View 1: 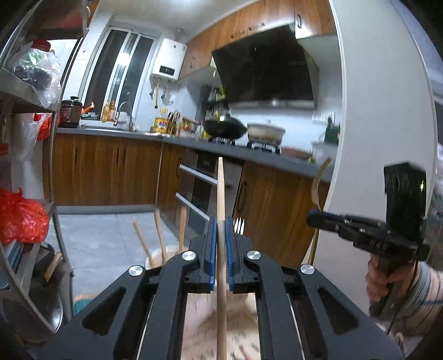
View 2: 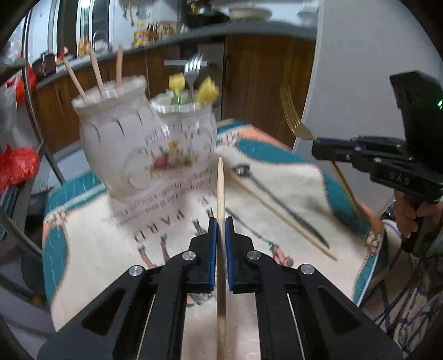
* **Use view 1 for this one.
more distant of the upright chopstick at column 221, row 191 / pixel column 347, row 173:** Pixel column 347, row 173.
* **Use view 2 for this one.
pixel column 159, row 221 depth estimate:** 175 mm.
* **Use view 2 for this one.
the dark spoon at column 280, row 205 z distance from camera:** 200 mm.
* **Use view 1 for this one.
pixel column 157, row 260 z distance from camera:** 194 mm.
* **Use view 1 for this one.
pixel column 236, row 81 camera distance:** 1294 mm.
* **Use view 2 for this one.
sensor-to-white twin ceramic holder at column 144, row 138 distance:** 152 mm.
